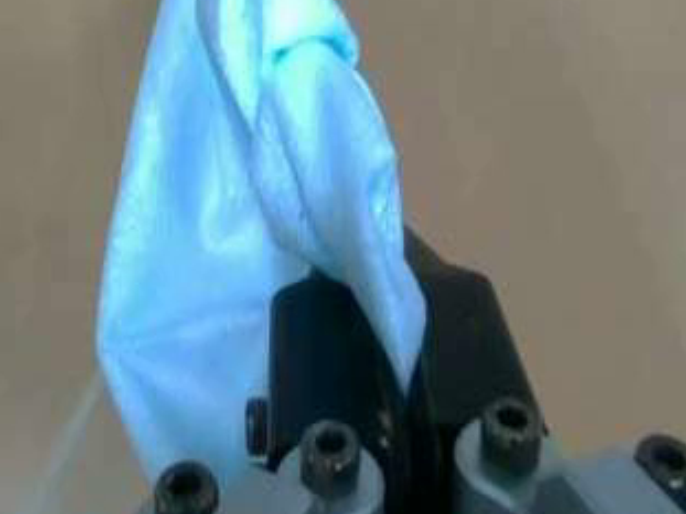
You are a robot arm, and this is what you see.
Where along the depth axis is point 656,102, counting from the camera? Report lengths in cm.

Point 656,102 sits about 25 cm away.

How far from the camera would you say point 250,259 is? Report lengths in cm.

Around 13 cm.

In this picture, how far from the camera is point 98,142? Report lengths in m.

About 0.22 m from the camera.

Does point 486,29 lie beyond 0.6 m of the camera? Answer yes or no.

No

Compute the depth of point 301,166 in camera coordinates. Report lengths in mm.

Approximately 120 mm.

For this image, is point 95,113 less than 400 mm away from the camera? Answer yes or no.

Yes

